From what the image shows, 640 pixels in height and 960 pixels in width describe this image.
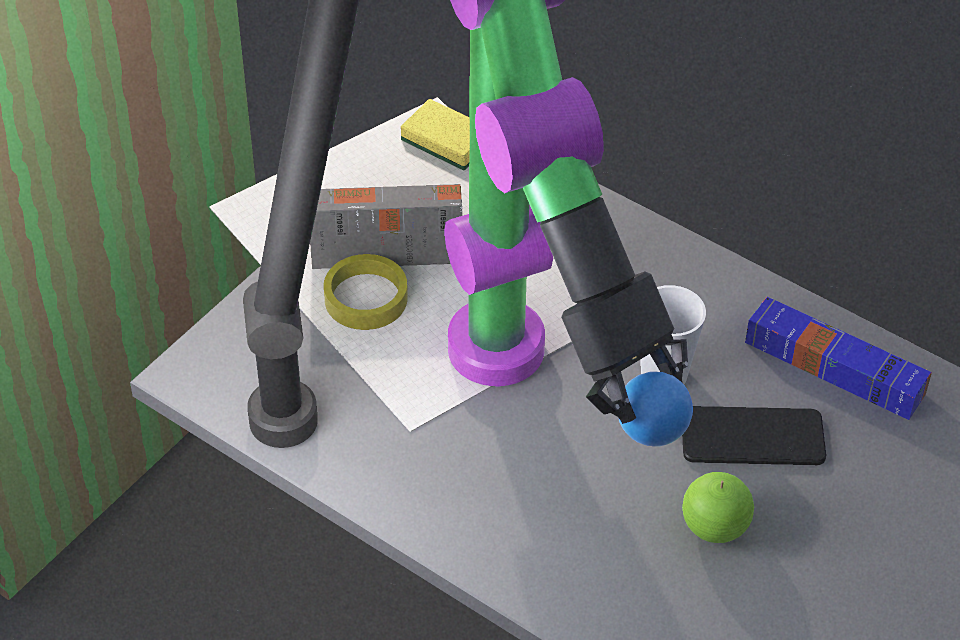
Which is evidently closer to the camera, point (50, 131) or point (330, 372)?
point (330, 372)

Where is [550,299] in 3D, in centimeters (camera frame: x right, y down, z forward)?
(7.9, -2.3, 223.4)

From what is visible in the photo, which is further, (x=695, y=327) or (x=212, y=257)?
(x=212, y=257)

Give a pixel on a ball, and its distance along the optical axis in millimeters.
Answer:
[658,409], 1734 millimeters

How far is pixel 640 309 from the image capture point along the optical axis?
1.754m

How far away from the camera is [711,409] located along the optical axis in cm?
212.2

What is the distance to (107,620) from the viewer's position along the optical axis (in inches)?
110.23

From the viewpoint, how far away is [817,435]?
2100mm

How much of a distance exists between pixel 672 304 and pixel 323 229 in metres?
0.399

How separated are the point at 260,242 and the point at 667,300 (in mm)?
488

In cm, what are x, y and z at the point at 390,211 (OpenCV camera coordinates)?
(-9.9, -12.0, 219.9)

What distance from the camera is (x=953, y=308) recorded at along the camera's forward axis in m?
3.207

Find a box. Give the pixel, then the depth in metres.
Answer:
(838, 357), 2.132 metres

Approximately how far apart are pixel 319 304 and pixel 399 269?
0.098m

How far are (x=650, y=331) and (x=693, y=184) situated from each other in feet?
5.470

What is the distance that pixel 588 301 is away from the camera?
1731 millimetres

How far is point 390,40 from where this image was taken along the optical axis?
3635 millimetres

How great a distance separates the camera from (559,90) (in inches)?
68.02

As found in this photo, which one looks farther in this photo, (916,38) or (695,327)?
(916,38)
